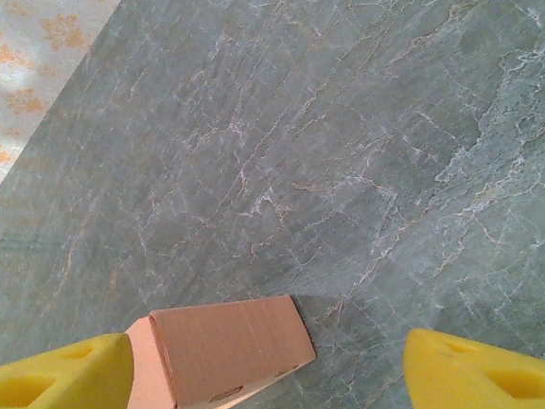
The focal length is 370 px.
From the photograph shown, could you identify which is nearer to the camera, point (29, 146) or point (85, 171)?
point (85, 171)

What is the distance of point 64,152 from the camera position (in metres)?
0.510

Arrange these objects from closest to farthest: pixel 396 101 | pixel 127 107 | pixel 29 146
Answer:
pixel 396 101
pixel 127 107
pixel 29 146

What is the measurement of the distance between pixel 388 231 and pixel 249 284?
0.346 ft

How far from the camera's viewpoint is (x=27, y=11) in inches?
17.79

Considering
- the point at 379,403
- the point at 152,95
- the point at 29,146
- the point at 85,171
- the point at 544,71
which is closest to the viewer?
the point at 544,71

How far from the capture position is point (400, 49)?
21.5 centimetres

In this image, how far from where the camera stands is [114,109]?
432mm

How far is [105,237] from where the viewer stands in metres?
0.398

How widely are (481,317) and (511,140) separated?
0.083 meters

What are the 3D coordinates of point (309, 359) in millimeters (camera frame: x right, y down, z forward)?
(21, 89, 212)

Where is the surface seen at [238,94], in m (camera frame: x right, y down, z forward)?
(-0.027, -0.089, 0.297)

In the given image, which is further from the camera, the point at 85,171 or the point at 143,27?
the point at 85,171

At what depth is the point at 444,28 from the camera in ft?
0.659

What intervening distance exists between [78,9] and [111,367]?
0.527m

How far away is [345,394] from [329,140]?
5.85 inches

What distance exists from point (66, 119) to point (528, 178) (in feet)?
1.824

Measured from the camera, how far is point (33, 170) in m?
0.582

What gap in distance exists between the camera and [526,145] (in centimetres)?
16.8

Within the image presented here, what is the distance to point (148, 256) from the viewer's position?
1.118ft

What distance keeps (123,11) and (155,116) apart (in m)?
0.192

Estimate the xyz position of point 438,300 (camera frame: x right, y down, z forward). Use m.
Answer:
(0.081, 0.047, 0.180)

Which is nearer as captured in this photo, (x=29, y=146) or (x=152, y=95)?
(x=152, y=95)
